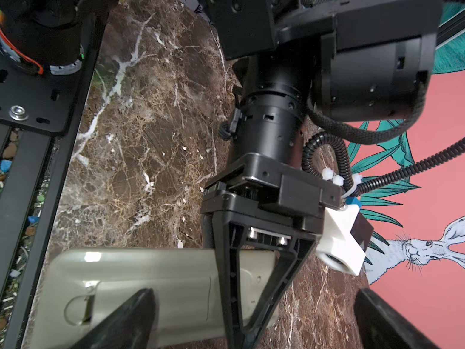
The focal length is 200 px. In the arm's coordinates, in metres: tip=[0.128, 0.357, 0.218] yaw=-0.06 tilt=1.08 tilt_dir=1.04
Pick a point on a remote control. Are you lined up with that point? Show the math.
Remote control: pixel (155, 279)
Going straight down, the gripper lands at: (214, 298)
Gap right in the image ≈ -0.033 m
Gap up in the image ≈ 0.009 m
Image right, in the arm's axes = (cos(yaw), sin(yaw)) = (cos(-0.06), sin(-0.06)) = (0.998, -0.060)
Image up, in the arm's axes = (-sin(yaw), cos(yaw)) = (0.060, 0.998)
Move = gap right × image right + gap up × image up = -0.033 × (0.998, -0.060) + 0.009 × (0.060, 0.998) = (-0.032, 0.011) m
Goal = tip + move = (0.128, 0.357) + (-0.032, 0.011) = (0.096, 0.368) m
Length of the move = √((-0.032)² + 0.011²) = 0.034 m
Lined up (within 0.02 m)? 0.034 ≥ 0.02, so no
